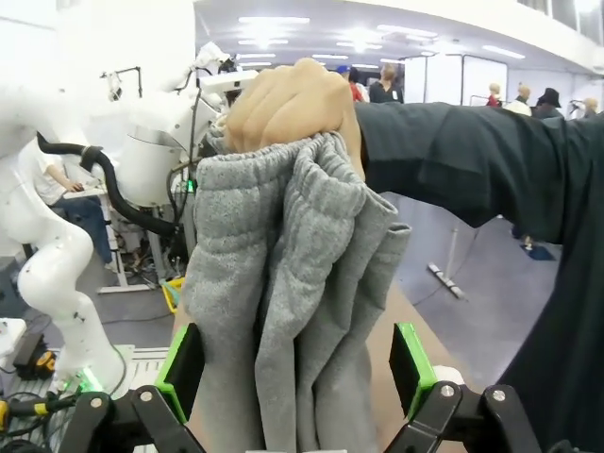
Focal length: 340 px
The depth of the point at [502, 305] is 214 cm.
The point at [125, 174] is at a depth of 47 cm.
The camera is separated from the point at [105, 312] by 228 cm.
The distance from the camera to the point at [136, 82] is 213 cm.
The nearer to the camera, of the point at [36, 40] and the point at [41, 390], is the point at [41, 390].
